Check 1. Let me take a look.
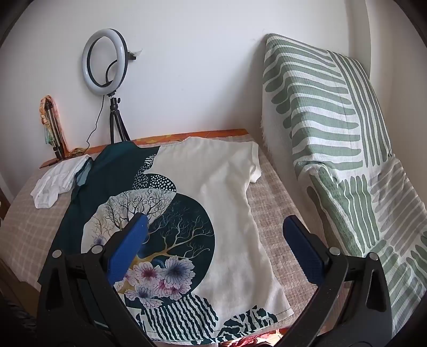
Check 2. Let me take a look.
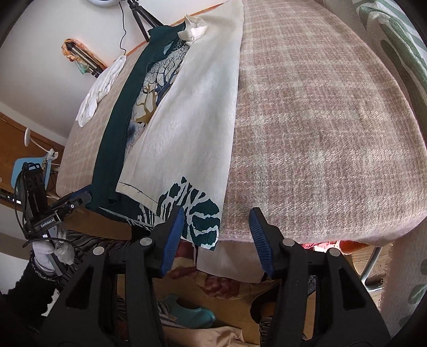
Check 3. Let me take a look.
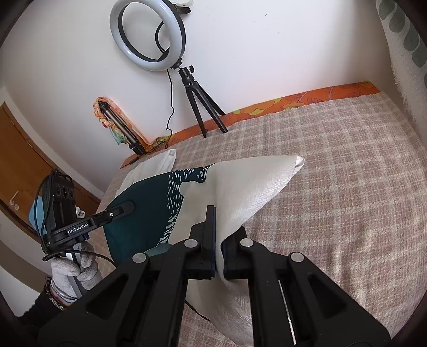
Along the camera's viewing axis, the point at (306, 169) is 24 cm out.
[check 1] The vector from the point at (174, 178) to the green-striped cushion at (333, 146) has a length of 46 cm.
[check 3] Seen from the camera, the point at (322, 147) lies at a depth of 24 cm.
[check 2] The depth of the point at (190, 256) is 52 cm.
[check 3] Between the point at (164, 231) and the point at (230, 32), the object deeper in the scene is the point at (230, 32).
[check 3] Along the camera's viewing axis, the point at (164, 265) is 6 cm out.
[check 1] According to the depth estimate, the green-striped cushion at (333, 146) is 39 cm from the camera.
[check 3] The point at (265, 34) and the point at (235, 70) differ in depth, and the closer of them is the point at (265, 34).
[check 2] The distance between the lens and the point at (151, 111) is 22 cm.
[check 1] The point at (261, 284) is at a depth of 19 cm.
